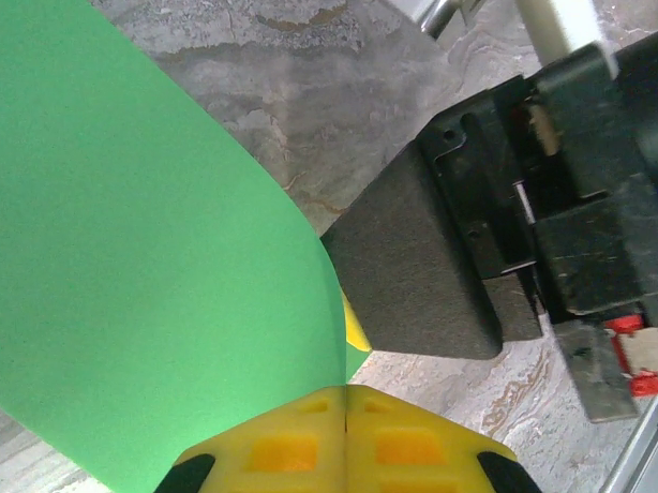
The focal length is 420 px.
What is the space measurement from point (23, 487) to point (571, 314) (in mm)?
157

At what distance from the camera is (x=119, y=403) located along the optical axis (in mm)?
137

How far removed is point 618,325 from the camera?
0.078 meters

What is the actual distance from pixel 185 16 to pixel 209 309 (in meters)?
0.104

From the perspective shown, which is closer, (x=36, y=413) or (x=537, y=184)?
(x=537, y=184)

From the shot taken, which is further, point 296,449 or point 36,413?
point 36,413

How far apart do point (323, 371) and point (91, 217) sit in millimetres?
94

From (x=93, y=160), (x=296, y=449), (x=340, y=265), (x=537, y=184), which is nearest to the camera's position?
(x=296, y=449)

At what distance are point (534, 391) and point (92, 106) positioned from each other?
0.731ft

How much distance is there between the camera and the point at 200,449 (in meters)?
0.066

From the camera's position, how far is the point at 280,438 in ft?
0.234

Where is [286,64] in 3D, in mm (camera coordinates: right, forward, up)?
(-16, 163, 70)

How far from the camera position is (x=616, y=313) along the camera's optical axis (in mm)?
78

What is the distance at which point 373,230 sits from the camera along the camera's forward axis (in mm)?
109

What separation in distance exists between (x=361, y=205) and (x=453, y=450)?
63 mm

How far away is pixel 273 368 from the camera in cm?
14.6

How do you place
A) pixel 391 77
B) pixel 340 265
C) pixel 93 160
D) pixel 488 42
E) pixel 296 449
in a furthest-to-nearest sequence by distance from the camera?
pixel 488 42 → pixel 391 77 → pixel 93 160 → pixel 340 265 → pixel 296 449

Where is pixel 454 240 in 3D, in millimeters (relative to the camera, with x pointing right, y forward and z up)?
(31, 104, 1)

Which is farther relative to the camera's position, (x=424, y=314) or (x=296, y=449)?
(x=424, y=314)

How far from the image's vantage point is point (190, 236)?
14.7 centimetres

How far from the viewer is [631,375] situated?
0.266ft

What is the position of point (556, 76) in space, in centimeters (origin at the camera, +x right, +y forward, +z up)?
(3.7, 6.8, 2.8)

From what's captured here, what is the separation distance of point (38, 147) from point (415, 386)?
163mm
